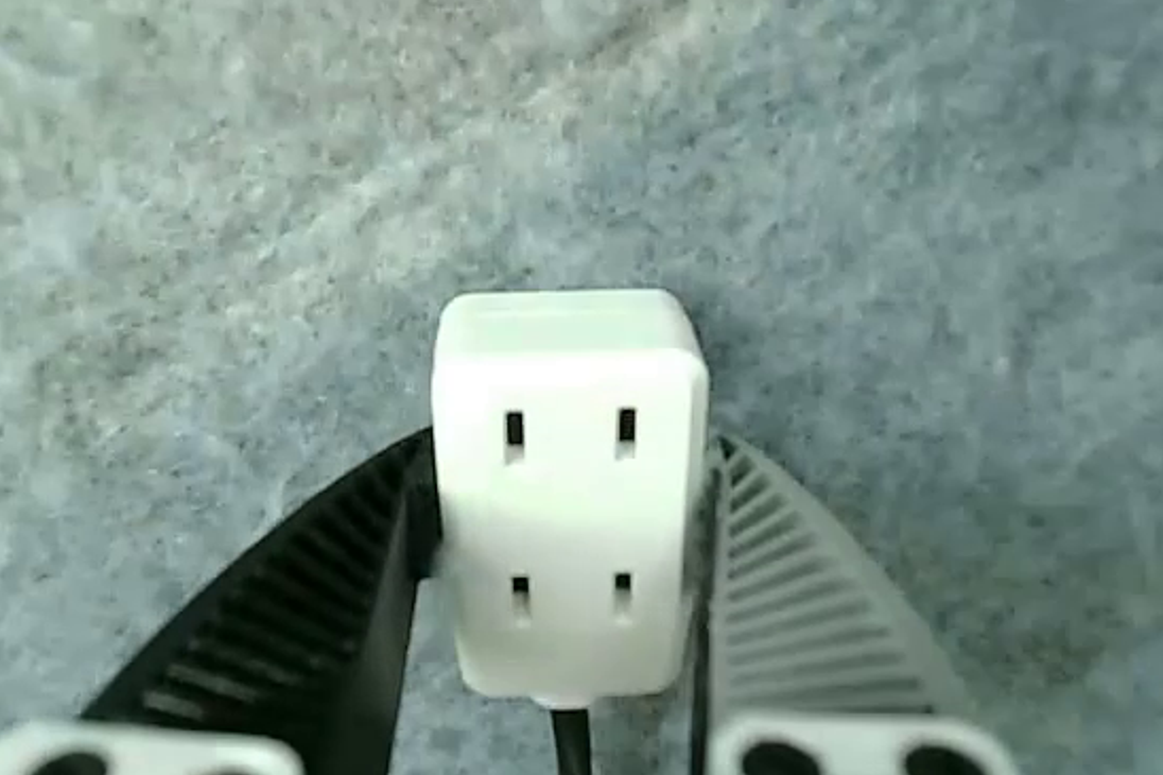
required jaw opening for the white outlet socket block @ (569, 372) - 3.0 cm
